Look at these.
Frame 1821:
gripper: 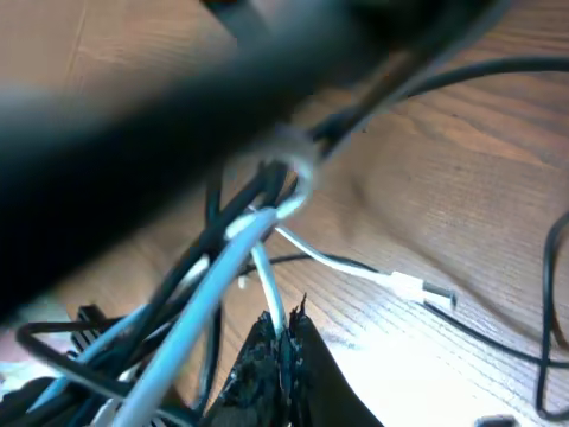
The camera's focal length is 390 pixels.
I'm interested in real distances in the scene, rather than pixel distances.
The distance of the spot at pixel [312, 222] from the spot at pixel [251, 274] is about 4 inches.
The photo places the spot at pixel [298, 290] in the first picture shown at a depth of 15 inches.
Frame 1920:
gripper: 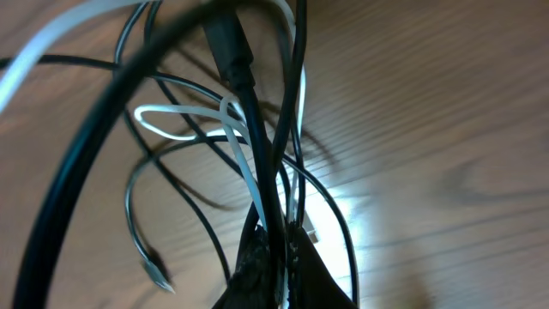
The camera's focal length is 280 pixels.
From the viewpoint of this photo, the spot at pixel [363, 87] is 8 inches away.
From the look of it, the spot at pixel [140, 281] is 11 inches from the camera.
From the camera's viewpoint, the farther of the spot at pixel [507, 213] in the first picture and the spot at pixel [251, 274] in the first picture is the spot at pixel [251, 274] in the first picture.
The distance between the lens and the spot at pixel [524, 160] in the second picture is 8 inches.
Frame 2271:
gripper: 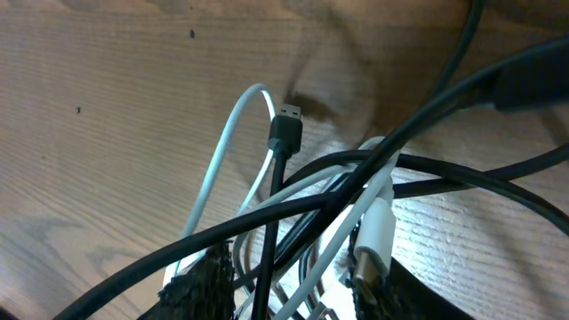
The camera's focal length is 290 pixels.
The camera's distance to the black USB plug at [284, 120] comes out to 5 inches.
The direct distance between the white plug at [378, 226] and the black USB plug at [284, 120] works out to 3 inches.
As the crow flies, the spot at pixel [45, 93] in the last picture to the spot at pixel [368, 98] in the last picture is 10 inches.
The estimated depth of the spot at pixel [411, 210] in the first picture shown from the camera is 12 inches.
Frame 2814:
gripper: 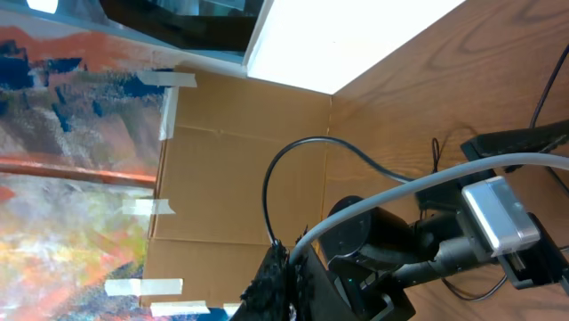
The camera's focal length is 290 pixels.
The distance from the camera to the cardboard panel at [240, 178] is 41 inches.
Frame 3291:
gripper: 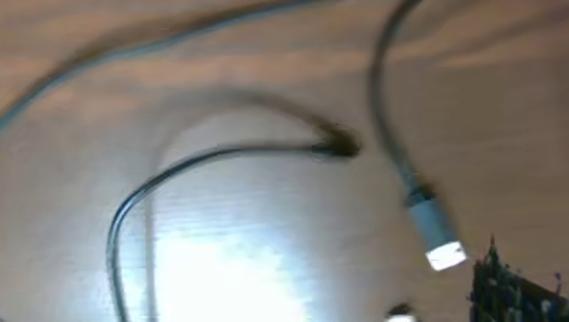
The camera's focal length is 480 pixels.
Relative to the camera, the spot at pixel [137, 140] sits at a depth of 10 inches.
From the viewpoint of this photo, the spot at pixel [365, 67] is 10 inches away.
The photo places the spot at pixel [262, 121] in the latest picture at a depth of 10 inches.
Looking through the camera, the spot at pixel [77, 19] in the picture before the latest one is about 37 inches away.
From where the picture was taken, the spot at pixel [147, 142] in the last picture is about 10 inches away.
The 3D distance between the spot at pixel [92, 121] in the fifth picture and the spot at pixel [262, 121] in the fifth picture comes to 4 inches.
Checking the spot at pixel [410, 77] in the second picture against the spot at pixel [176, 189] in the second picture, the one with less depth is the spot at pixel [410, 77] in the second picture.
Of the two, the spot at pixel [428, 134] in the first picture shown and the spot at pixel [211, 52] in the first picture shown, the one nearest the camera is the spot at pixel [428, 134] in the first picture shown.
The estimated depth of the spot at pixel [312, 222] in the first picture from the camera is 15 inches.
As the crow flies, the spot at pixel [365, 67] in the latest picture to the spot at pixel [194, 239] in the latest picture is 5 inches.
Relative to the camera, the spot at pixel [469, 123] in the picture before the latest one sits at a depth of 21 inches.
